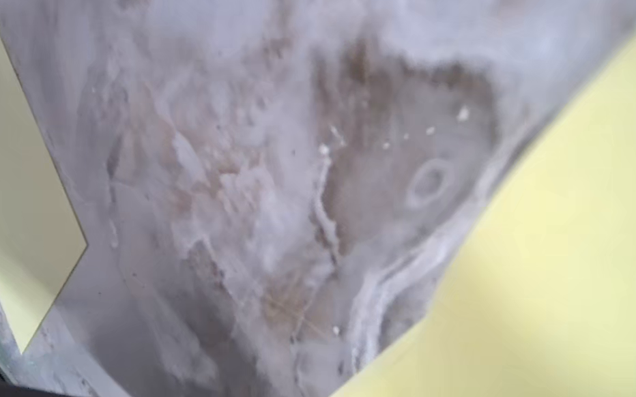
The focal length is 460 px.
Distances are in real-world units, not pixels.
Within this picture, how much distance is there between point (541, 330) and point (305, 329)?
0.049 meters

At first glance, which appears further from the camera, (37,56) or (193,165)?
(37,56)

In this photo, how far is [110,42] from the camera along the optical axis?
0.130 m

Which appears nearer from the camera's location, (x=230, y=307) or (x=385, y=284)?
(x=385, y=284)

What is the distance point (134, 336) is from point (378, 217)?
0.112 m

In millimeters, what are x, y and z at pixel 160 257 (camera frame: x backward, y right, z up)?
(-132, -43, -16)

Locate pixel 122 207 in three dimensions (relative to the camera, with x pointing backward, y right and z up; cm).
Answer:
(-14.2, -5.7, -0.4)

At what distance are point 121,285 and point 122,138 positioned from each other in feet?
0.153

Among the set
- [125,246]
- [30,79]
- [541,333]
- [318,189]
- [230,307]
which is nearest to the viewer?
[541,333]

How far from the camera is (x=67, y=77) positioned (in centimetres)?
15.1

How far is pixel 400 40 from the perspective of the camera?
70mm

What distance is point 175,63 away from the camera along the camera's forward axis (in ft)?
0.363

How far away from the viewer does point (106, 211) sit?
15.0cm

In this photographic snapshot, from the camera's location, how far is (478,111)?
0.062m

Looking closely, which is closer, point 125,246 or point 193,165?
point 193,165

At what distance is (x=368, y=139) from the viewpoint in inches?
3.00

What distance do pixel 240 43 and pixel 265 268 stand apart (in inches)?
1.64

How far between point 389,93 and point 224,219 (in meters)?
0.052

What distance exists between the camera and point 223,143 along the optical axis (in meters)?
0.103

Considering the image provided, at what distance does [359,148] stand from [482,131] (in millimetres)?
22

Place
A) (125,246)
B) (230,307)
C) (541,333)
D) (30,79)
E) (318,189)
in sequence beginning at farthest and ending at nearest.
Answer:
(30,79) > (125,246) > (230,307) > (318,189) > (541,333)

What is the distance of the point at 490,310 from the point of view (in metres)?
0.064

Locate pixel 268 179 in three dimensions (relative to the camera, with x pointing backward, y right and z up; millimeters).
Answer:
(-95, -10, 3)
